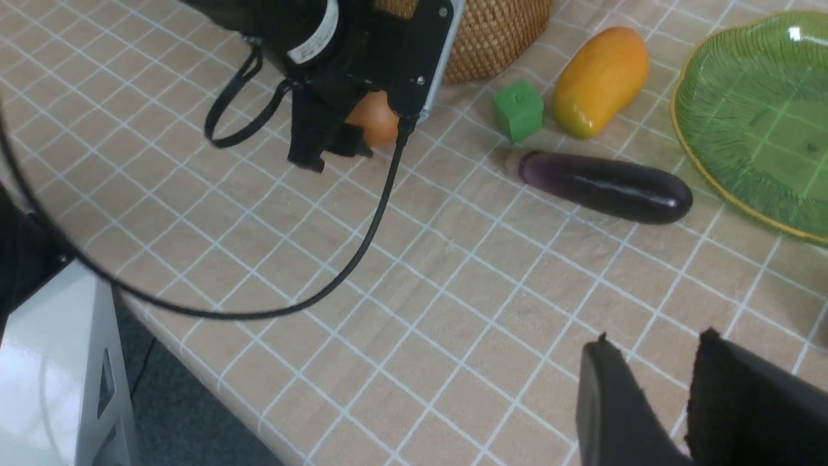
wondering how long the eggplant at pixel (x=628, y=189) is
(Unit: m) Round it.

0.16

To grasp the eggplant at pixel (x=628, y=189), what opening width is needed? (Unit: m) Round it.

0.04

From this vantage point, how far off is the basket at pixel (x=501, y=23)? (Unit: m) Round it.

0.54

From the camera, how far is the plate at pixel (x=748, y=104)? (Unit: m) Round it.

0.54

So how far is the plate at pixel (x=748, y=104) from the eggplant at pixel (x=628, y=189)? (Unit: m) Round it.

0.18

